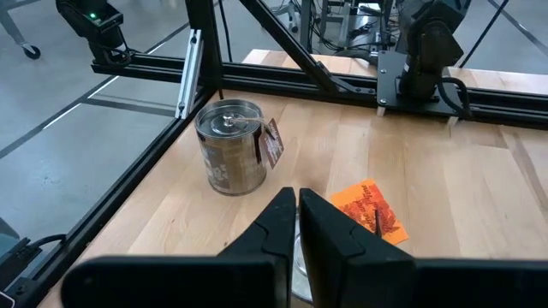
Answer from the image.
true distance the spot at pixel (x=425, y=107) to the tin at (x=229, y=148) (centimetres) ... 31.9
the tin at (x=229, y=148) depth estimate (centimetres) ... 29.0
the spot at pixel (x=425, y=107) camera distance (centimetres) ... 42.7
which nearer the spot at pixel (x=518, y=152) vs the spot at pixel (x=353, y=201) ... spot at pixel (x=353, y=201)
